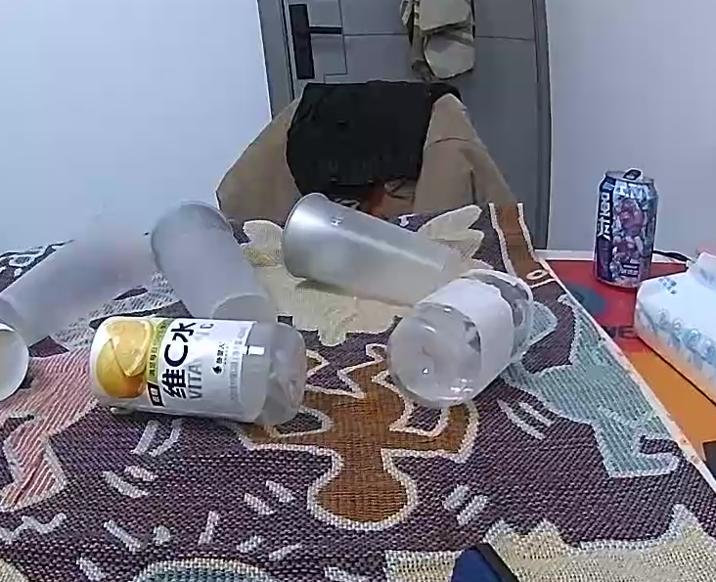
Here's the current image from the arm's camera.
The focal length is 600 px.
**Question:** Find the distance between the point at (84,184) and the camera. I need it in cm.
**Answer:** 181 cm.

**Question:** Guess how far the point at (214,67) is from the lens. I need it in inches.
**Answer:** 69 in.

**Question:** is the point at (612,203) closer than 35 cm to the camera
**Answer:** No.

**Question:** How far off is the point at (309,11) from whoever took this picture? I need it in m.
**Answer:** 1.71 m.

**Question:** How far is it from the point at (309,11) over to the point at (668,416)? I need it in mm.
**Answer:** 1663 mm.

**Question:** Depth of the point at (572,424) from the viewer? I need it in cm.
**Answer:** 37 cm.

